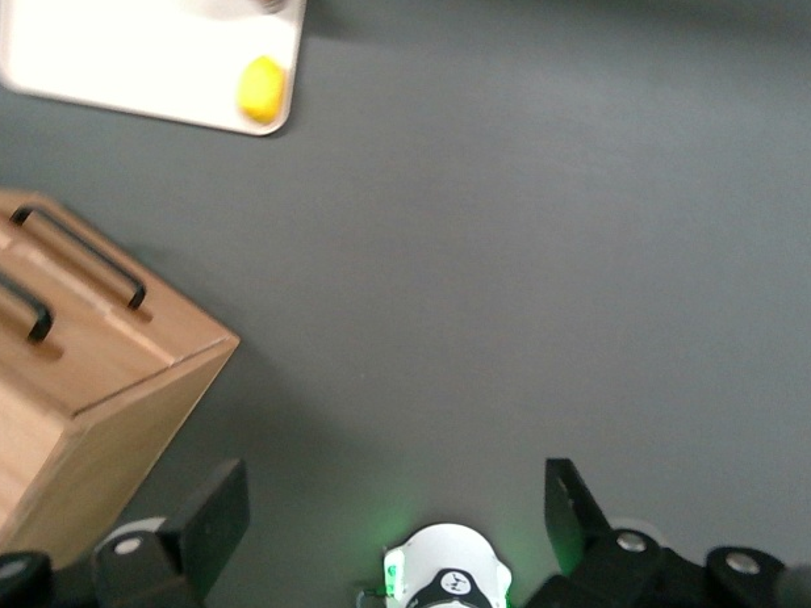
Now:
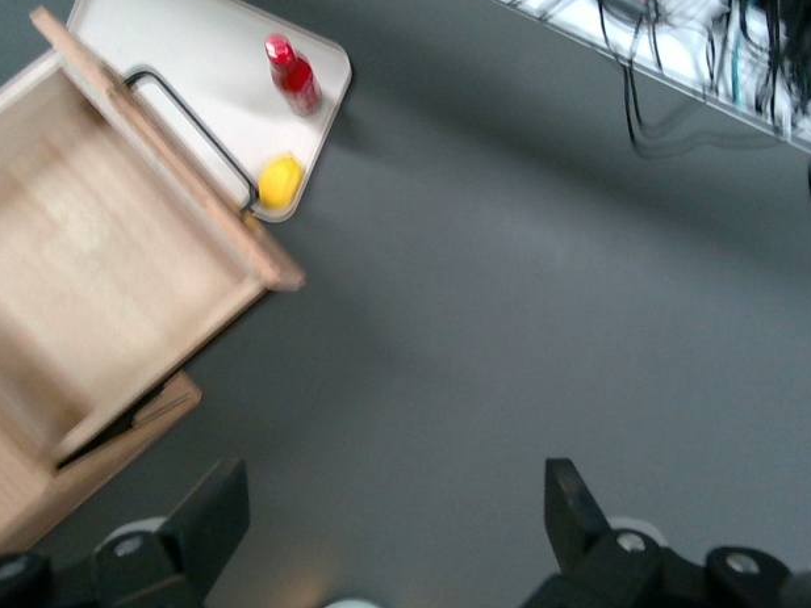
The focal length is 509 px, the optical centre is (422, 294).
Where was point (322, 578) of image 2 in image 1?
[403, 505]
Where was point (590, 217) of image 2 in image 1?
[625, 52]
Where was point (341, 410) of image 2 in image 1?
[384, 329]
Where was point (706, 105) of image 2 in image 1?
out of view
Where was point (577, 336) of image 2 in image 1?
[633, 197]
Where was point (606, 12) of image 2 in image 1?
out of view
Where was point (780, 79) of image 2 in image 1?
out of view
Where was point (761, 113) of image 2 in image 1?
out of view
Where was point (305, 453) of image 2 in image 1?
[357, 382]
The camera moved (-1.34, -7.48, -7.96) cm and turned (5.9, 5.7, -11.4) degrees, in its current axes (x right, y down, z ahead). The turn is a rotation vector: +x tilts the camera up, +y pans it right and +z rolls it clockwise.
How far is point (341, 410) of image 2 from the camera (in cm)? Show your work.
In image 1: (384, 329)
Lens distortion: small
Corrected for the turn = (384, 329) rotated by (-5.9, -5.7, 11.4) degrees = (320, 369)
Disparity in y = 369 − 410 = -41 px
Pixels from centre = 369 − 294 = 75 px
Depth = (focal length × move down − pixels from centre × move ahead) / disparity = (509 × (-7.48) − 75 × (-7.96)) / (-41) = (-3807.32 − (-597)) / (-41) = -3210.32 / (-41) = 78.3 cm
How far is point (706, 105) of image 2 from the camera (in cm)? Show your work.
In image 1: out of view, so can't triangulate
Depth by eye ≈ 77.9 cm
